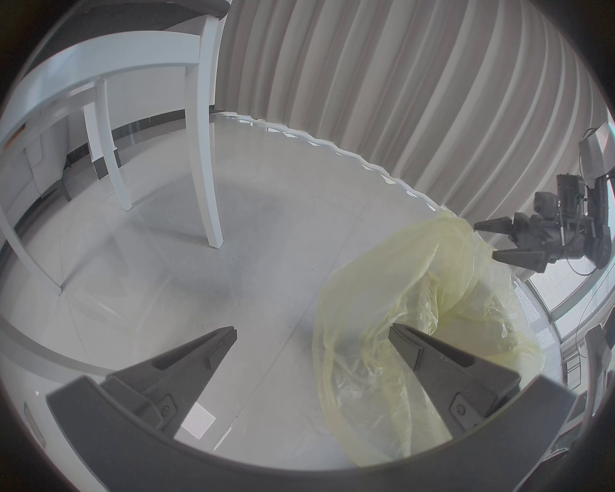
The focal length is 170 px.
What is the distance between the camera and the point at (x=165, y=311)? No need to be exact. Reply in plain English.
The depth of the point at (x=165, y=311) is 10 in.
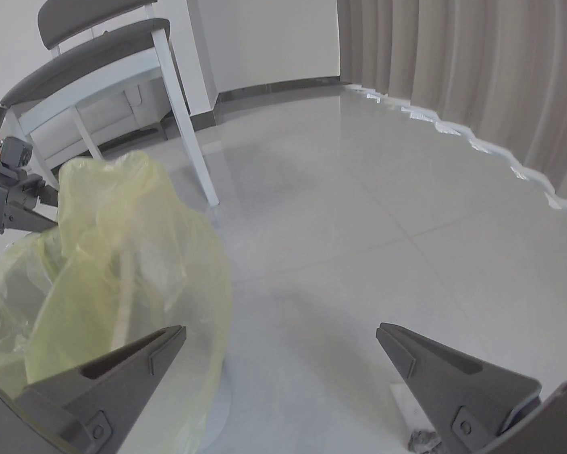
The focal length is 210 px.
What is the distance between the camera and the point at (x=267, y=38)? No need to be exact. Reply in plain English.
The depth of the point at (x=267, y=38) is 53 in.
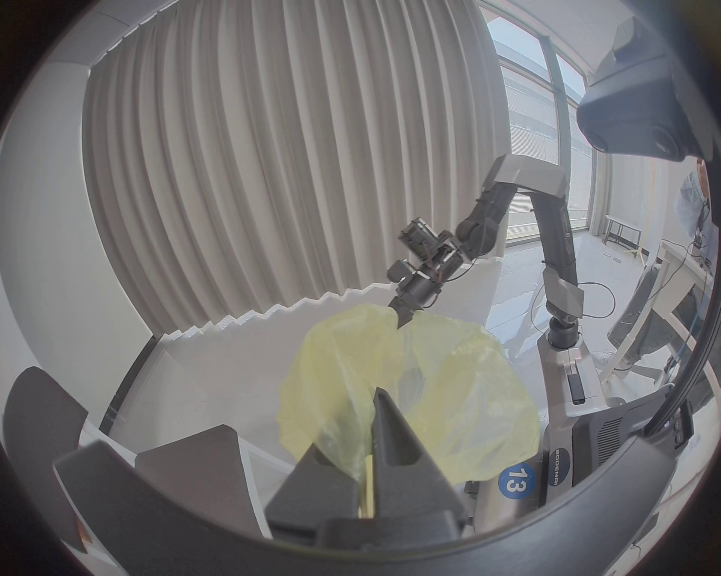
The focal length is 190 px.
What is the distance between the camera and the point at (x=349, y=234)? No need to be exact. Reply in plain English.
The depth of the point at (x=349, y=234) is 51 in.
